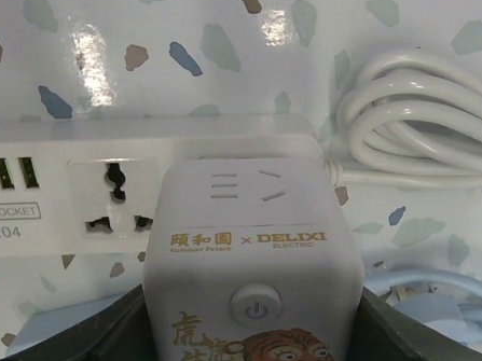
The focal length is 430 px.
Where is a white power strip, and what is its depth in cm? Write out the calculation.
Position in the image: (0, 198)
Endpoints: (110, 119), (116, 254)
Span in pixels = √((116 - 110)² + (254 - 119)²) = 135 px
True span ≈ 5.6 cm
Depth = focal length × true span / span in pixels = 430 × 5.6 / 135 = 17.8 cm
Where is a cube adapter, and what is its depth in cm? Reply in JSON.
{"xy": [246, 279], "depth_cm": 10.4}
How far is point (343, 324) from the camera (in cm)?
11.5
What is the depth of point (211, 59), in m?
0.173
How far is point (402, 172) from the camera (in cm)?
18.2
